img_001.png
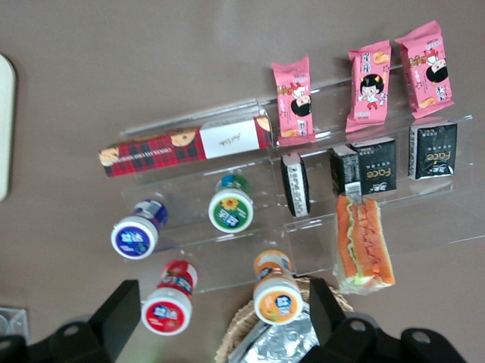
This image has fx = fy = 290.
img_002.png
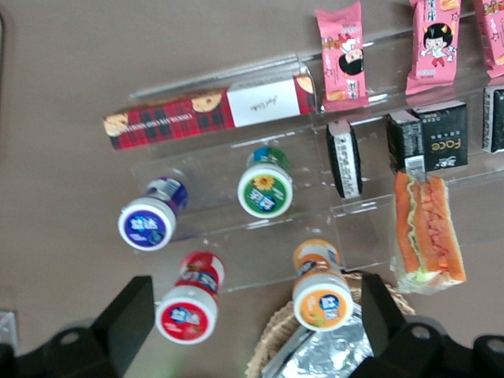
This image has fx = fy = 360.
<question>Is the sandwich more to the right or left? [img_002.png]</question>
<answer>right</answer>
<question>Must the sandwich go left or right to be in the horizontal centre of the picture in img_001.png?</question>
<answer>left</answer>
